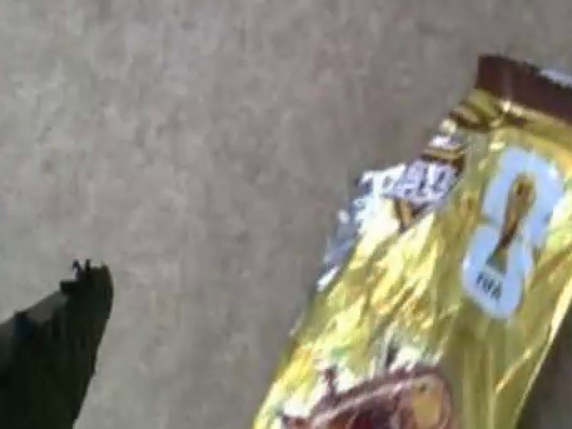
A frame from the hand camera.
how about the wrapper at (408, 390), is it farther than 20 cm from the camera
Answer yes or no.
=> No.
Compared with point (421, 312), is point (30, 379) closer to the camera? Answer yes or no.
=> Yes.
Which has the larger depth value, point (144, 136) or point (323, 280)?
=> Point (144, 136).
